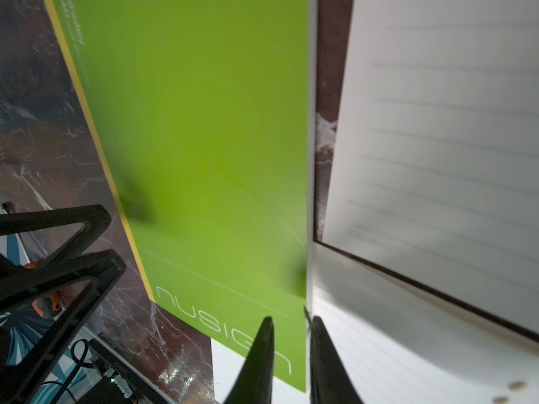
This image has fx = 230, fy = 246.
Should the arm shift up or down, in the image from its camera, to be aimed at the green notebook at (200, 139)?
Up
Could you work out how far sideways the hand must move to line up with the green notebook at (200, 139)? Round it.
Left by 4 centimeters
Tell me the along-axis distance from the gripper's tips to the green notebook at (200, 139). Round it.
4 centimeters
